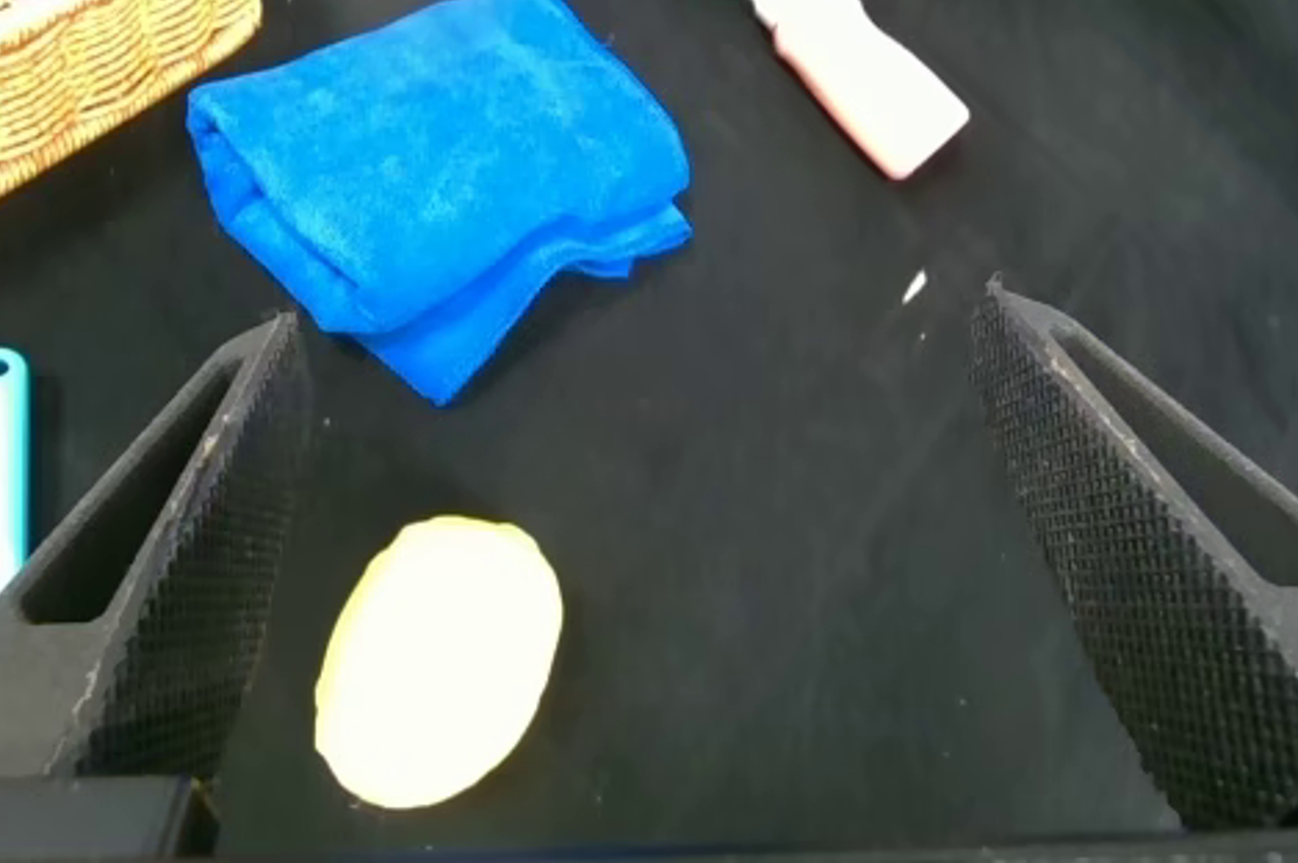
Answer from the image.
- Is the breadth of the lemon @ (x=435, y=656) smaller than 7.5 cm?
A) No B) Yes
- B
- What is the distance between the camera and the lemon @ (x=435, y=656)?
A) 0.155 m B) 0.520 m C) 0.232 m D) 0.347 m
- C
